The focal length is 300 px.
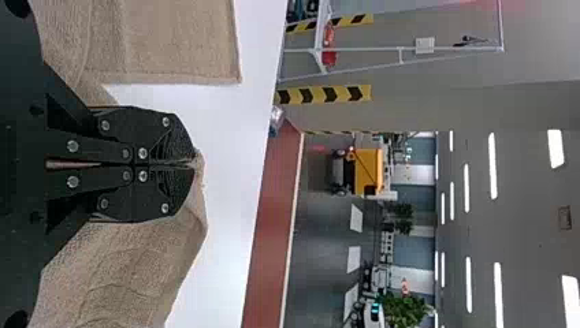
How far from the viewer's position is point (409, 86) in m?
2.063

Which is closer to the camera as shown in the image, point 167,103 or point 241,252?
point 167,103

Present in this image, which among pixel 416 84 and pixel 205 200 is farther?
pixel 416 84

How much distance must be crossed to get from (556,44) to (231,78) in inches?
90.02

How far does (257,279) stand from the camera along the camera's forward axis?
2412 millimetres

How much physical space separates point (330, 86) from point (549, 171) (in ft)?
10.391

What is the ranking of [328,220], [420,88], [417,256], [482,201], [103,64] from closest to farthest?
[103,64], [420,88], [328,220], [482,201], [417,256]

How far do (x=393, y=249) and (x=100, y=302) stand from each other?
47.700 feet

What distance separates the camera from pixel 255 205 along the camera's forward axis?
0.498 metres

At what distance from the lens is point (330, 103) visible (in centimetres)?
233.4

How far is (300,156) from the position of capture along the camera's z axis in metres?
3.284

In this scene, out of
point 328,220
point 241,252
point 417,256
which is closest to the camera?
point 241,252

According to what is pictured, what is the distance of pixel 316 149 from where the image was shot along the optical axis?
12.754 feet

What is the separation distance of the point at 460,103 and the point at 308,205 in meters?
2.058

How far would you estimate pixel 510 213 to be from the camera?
4778mm

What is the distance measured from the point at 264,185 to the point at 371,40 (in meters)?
1.405

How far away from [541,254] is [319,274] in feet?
9.241

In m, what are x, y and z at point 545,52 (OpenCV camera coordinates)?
(1.550, -0.682, 1.822)

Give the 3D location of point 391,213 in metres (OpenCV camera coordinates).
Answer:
(4.486, 2.359, 13.662)

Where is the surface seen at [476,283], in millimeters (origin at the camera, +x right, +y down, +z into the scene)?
(4103, 2725, 6627)

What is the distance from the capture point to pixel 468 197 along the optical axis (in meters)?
7.821

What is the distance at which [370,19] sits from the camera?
7.570 ft

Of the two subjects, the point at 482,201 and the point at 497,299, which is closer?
the point at 497,299
